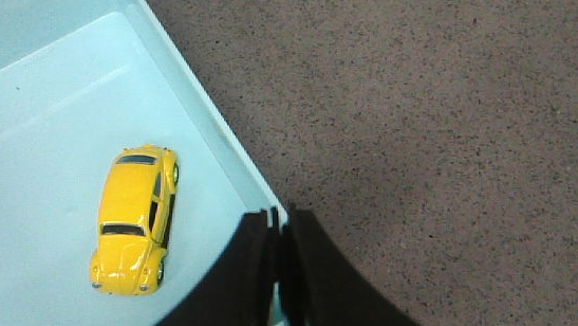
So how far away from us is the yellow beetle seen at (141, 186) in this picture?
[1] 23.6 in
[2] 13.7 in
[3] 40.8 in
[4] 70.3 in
[2]
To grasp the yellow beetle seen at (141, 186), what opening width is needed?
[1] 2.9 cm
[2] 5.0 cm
[2]
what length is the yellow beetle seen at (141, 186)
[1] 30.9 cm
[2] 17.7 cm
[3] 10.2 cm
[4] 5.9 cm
[3]
